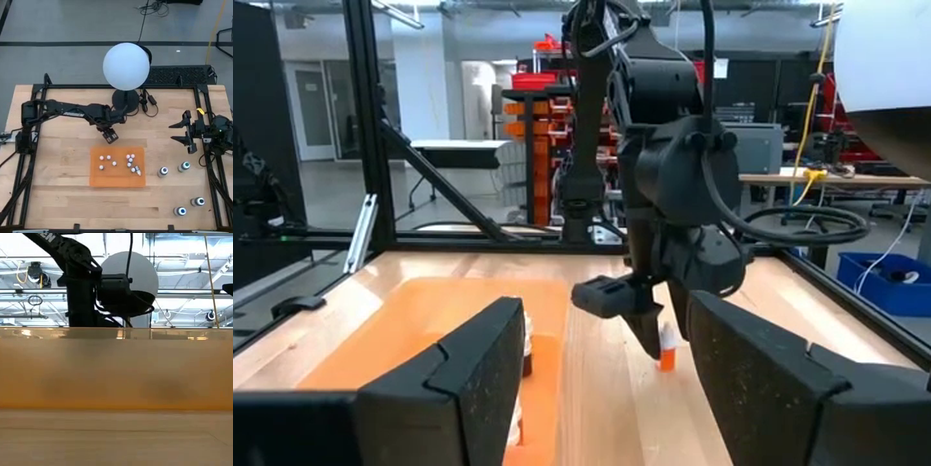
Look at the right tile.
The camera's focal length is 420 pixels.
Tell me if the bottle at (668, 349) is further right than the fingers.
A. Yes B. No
A
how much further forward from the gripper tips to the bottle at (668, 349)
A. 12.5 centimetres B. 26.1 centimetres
B
